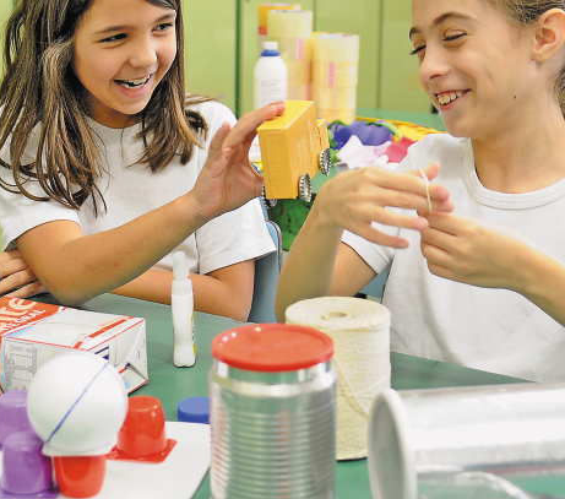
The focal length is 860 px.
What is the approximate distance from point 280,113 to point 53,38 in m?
0.51

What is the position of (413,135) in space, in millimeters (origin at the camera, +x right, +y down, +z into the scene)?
(368, -321, 2452)

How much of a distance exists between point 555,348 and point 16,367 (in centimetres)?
74

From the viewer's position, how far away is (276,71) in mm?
2310

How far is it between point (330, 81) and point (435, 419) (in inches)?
79.0

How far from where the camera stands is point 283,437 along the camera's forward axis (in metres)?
0.70

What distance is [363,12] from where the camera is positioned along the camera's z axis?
4717 mm

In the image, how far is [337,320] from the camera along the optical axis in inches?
33.2

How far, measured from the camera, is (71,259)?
135 cm

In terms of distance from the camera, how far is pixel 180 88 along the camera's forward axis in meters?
1.60

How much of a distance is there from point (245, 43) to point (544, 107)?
2.57 metres

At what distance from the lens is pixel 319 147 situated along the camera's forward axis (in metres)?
1.32

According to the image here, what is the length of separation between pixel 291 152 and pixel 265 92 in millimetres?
1247

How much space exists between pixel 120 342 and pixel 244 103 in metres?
2.90

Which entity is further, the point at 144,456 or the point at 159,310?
the point at 159,310

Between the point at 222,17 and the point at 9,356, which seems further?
the point at 222,17

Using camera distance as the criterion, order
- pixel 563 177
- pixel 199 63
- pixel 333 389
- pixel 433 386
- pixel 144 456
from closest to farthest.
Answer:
pixel 333 389
pixel 144 456
pixel 433 386
pixel 563 177
pixel 199 63

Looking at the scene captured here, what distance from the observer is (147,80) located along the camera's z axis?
1.48m

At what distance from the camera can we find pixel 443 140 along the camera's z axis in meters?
1.42

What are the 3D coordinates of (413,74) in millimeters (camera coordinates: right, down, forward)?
(774, -1039, 5167)

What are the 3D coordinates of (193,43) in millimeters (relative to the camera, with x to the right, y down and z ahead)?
(-359, -825, 3436)

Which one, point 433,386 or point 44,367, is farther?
point 433,386

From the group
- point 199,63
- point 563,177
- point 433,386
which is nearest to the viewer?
point 433,386
